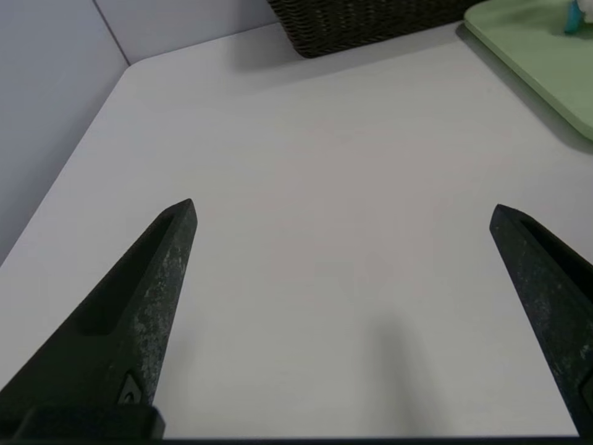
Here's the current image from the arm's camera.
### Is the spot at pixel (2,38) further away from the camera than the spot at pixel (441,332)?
Yep.

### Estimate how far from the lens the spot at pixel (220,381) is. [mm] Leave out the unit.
197

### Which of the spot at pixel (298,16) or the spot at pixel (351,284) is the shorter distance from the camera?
spot at pixel (351,284)

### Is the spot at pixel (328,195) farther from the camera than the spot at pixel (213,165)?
Nope.

